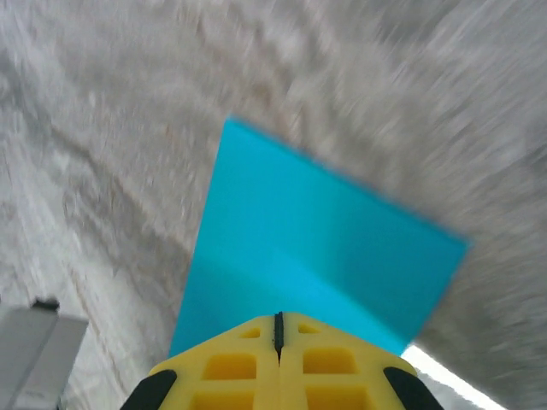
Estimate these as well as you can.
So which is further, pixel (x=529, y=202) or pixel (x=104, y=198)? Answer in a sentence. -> Pixel (x=104, y=198) is further.
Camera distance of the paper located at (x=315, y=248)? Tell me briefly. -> Looks like 4.4 inches.
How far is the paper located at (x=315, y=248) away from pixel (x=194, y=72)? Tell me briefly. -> approx 3.6 inches
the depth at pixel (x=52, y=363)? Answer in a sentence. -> I'd say 3.5 inches.
